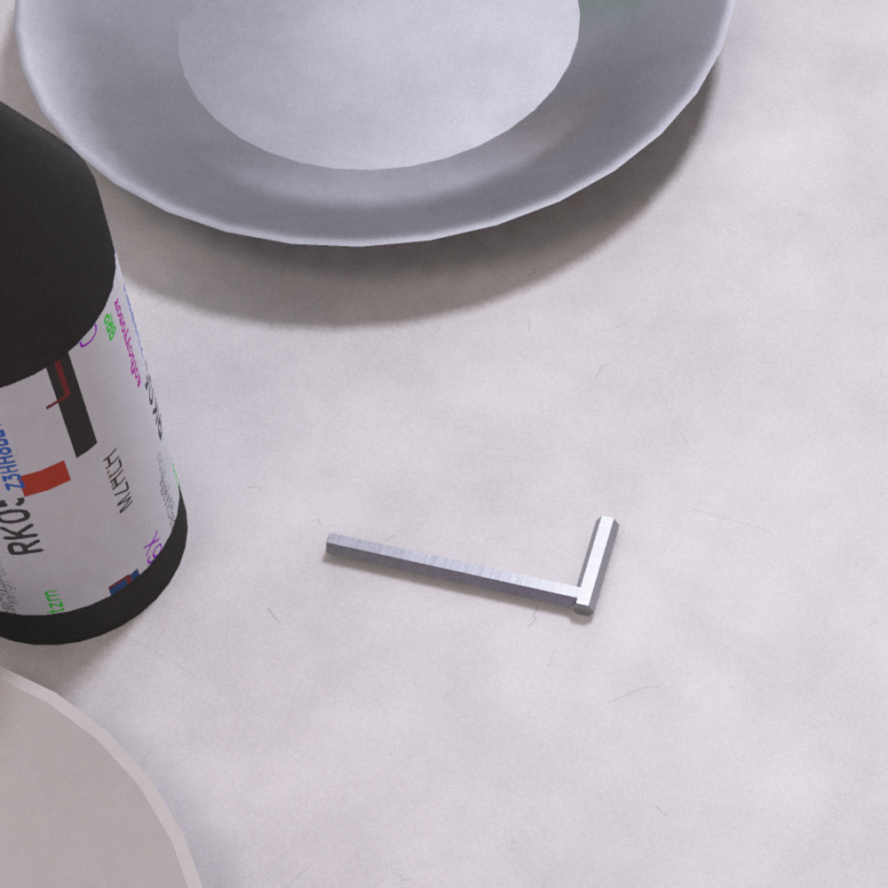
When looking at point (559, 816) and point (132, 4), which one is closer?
point (559, 816)

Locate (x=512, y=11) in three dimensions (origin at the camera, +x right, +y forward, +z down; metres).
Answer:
(0.021, 0.651, -0.132)

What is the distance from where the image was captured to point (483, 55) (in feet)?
2.10

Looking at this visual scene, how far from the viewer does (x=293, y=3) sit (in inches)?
25.93

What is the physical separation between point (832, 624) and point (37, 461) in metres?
0.20

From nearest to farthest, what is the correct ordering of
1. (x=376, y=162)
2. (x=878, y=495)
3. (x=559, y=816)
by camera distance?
(x=559, y=816)
(x=878, y=495)
(x=376, y=162)

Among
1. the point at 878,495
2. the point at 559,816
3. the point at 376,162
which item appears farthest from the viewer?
the point at 376,162

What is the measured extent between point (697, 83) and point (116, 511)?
214 mm

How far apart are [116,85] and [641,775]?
0.27 metres

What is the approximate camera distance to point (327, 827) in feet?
1.64

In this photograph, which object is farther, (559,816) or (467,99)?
(467,99)

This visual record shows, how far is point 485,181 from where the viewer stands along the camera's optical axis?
1.969 ft

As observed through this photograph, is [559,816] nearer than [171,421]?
Yes

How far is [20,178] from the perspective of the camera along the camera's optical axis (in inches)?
17.03

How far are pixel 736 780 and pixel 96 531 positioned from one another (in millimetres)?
162

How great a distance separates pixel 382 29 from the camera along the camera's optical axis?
650 mm

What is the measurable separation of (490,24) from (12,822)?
28.9 centimetres

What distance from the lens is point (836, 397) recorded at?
566mm

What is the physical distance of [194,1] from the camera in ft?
2.17

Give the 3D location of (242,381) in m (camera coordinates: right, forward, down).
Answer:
(-0.055, 0.579, -0.017)

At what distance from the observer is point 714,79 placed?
2.086 feet

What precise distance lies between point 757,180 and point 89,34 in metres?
0.20

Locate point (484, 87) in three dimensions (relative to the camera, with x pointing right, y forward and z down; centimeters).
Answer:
(1.2, 63.3, -10.6)
